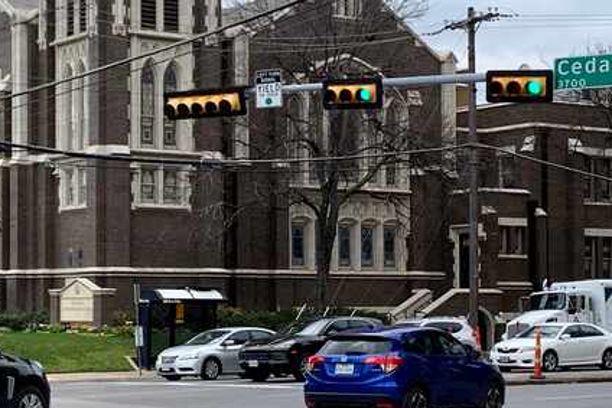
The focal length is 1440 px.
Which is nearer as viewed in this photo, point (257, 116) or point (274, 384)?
point (274, 384)

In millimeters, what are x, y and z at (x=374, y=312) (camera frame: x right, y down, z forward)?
(2847, 4509, 60030)

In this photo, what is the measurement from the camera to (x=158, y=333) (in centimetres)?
4431

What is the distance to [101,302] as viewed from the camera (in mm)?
52749

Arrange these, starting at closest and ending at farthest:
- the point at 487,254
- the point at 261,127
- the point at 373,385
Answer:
the point at 373,385, the point at 261,127, the point at 487,254

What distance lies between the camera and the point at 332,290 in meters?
59.9

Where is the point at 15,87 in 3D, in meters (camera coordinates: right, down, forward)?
(-11.65, -4.69, 57.00)

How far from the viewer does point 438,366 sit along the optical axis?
72.3ft

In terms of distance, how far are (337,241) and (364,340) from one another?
38993 millimetres

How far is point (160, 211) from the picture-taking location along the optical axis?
55.0m

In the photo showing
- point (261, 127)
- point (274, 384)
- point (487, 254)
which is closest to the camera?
point (274, 384)

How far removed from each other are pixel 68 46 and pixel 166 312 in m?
15.6

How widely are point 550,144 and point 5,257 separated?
25.0m

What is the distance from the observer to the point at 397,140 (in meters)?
52.5

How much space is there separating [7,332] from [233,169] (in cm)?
1057

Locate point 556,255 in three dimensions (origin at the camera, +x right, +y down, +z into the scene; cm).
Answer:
(1139, 237, 6622)

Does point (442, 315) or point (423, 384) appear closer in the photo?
point (423, 384)

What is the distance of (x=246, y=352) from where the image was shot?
3689 cm

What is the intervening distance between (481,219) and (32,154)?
1952 cm

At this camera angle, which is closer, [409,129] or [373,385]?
[373,385]

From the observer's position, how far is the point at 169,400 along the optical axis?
92.2 ft

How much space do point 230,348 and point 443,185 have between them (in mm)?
21636

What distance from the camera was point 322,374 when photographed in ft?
71.4
